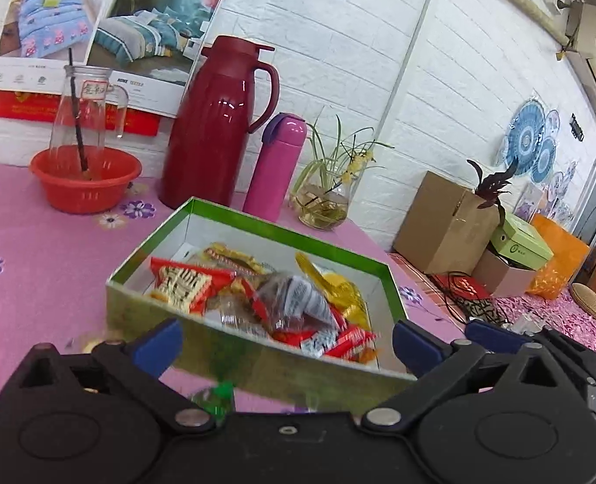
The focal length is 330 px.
3D dist the surface at column 104, row 170 to the surface at column 203, row 146 (millimetres) = 188
3D dist the surface at column 498, row 145 to the surface at column 391, row 113 (millimetres) = 491
3D dist the surface at column 319, row 350 to the surface at column 148, row 223 (millimetres) = 314
camera depth of the surface at column 46, row 303 (millimetres) = 240
the surface at column 104, row 170 depth from viewpoint (millimetres) = 480
viewer distance to the surface at column 391, row 113 (millimetres) = 688
